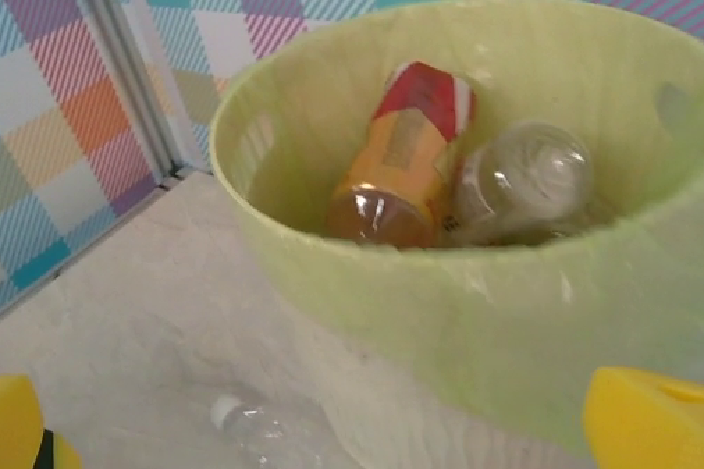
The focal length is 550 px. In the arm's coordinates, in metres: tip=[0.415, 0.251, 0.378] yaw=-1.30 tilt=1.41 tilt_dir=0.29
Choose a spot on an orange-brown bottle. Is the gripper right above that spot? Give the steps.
Orange-brown bottle: at (388, 199)
Spot straight below the gripper: below the image
Offset right in the image ≈ 0.029 m
Offset up in the image ≈ 0.188 m
Image right, in the arm's axes = (cos(yaw), sin(yaw)) = (cos(-1.30), sin(-1.30)) = (0.267, -0.964)
Image up, in the arm's axes = (-sin(yaw), cos(yaw)) = (0.964, 0.267)
Move = offset right × image right + offset up × image up = 0.029 × (0.267, -0.964) + 0.188 × (0.964, 0.267) = (0.189, 0.022) m
New position = tip + move = (0.415, 0.251) + (0.189, 0.022) = (0.604, 0.273) m
Length of the move = √(0.189² + 0.022²) = 0.190 m
Lined up (within 0.02 m)? 0.190 ≥ 0.02, so no
